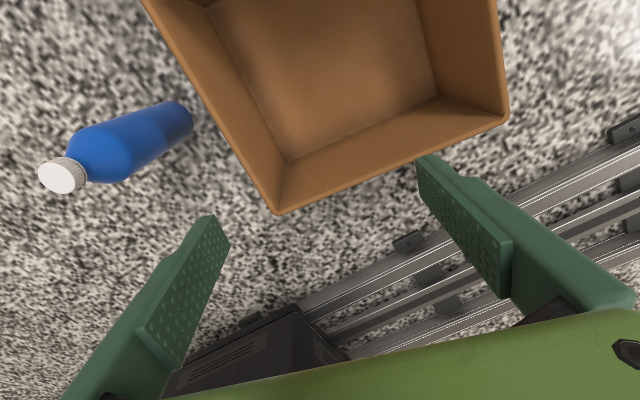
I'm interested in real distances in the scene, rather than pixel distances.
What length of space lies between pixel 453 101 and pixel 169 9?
35.4 cm

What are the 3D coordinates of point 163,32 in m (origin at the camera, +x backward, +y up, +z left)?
(-0.246, 0.147, 0.137)

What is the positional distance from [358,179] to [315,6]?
0.835ft

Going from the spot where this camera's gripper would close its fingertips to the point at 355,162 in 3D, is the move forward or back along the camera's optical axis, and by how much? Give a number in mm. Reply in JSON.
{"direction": "forward", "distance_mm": 211}

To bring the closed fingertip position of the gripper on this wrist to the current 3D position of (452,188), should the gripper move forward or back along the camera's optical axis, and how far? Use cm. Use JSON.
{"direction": "back", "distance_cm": 4.3}

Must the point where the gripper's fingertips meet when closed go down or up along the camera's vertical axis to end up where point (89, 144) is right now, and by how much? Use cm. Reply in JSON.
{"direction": "up", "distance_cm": 5.6}

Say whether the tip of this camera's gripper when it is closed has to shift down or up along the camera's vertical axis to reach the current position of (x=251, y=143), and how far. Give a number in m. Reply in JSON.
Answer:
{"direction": "up", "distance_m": 0.072}

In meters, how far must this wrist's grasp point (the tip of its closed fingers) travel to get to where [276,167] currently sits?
0.271

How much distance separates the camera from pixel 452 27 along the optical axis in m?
0.317

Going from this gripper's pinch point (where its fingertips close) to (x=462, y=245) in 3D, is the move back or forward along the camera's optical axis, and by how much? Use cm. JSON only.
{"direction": "back", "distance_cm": 4.4}

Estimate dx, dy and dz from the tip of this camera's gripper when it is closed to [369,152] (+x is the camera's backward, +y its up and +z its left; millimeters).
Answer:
(-219, 65, -66)

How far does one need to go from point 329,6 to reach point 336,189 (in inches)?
10.23

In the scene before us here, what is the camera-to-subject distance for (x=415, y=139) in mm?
338

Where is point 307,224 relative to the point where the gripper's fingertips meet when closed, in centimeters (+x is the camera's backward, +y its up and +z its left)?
(-40.9, -4.6, 2.3)

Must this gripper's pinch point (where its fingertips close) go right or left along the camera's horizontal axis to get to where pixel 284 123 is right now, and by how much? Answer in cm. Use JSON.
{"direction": "left", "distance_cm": 5.6}

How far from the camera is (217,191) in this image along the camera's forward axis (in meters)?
0.516

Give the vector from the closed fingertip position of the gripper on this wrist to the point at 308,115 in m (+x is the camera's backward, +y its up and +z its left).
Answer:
(-0.303, 0.138, 0.017)

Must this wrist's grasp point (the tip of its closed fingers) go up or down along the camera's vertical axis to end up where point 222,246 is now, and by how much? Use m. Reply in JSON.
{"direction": "down", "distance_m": 0.021}

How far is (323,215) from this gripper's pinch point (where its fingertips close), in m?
0.401

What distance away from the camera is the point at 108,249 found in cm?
56.8
